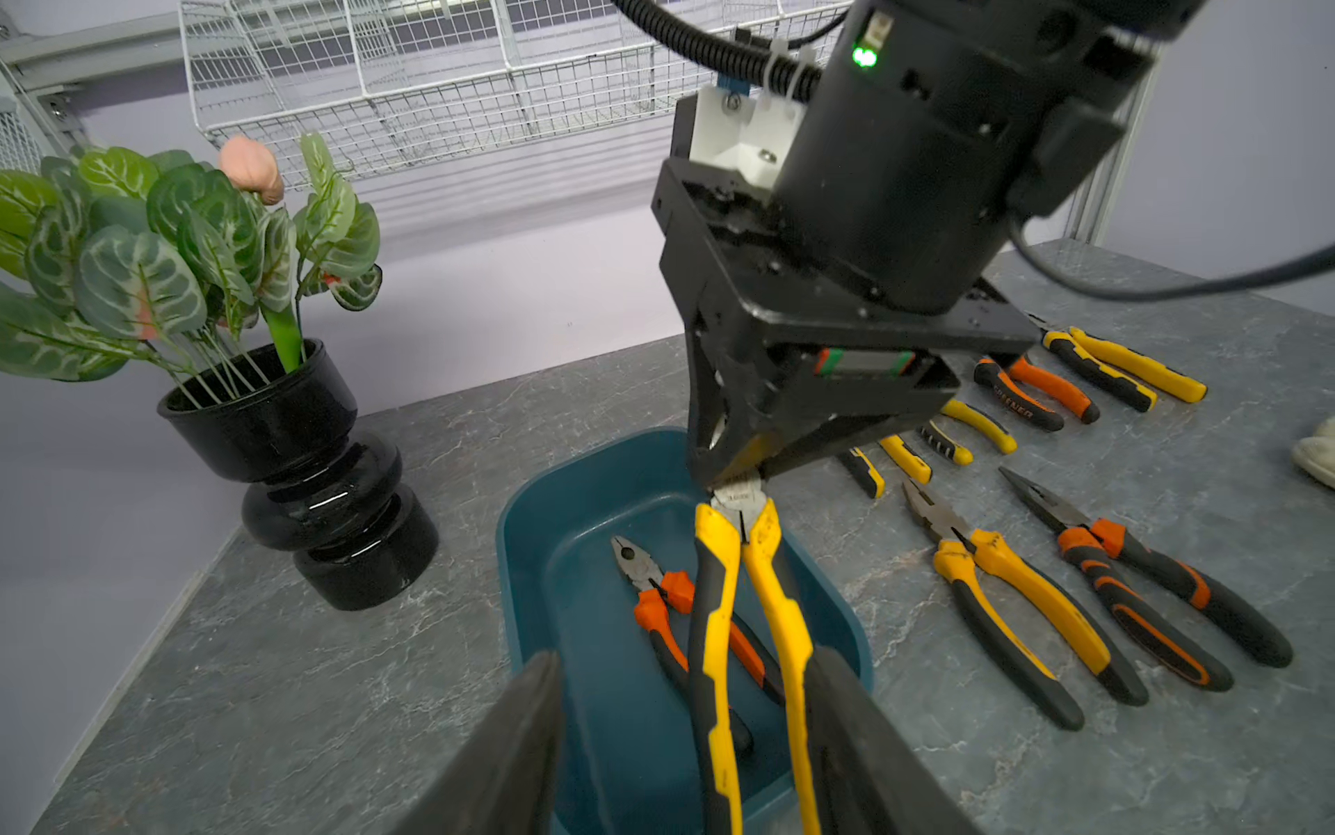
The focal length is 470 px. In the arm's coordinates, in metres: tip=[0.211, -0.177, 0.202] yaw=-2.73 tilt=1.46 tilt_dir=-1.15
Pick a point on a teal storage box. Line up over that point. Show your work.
Teal storage box: pixel (570, 550)
Spot straight below the gripper: (704, 805)
Gap right in the picture ≈ -0.107 m
Gap up in the picture ≈ 0.206 m
Picture right, in the arm's axes = (cos(yaw), sin(yaw)) = (cos(-2.73), sin(-2.73)) = (-0.916, -0.400)
Picture up, in the arm's axes = (-sin(yaw), cos(yaw)) = (0.400, -0.916)
Move = gap right × picture right + gap up × picture up = -0.107 × (-0.916, -0.400) + 0.206 × (0.400, -0.916) = (0.180, -0.146) m
Target = tip + move = (0.211, -0.177) + (0.180, -0.146) = (0.391, -0.323) m
Length of the move = √(0.180² + (-0.146)²) = 0.232 m
Lined up before the move (within 0.02 m)? 0.232 ≥ 0.02, so no
